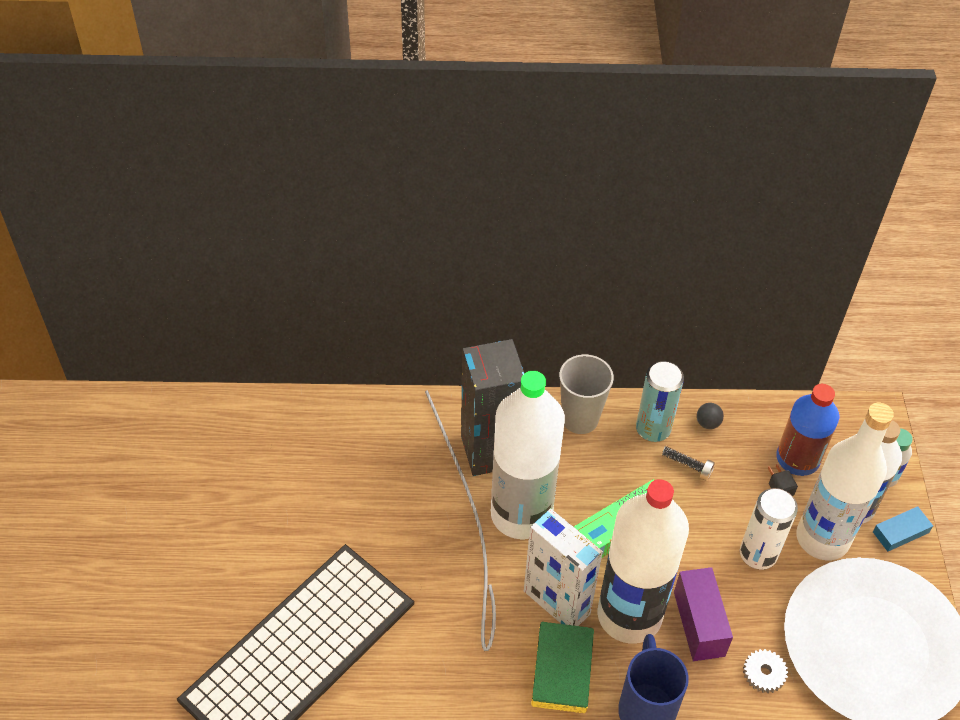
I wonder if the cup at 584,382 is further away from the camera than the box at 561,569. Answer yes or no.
Yes

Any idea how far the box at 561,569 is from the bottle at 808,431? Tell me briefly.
It comes to 42 cm.

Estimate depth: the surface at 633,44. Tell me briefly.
376 cm or so.

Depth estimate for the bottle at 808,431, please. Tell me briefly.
Maybe 177 cm.

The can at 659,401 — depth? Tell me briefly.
I'd say 180 cm.

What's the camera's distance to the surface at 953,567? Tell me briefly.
That's 272 cm.

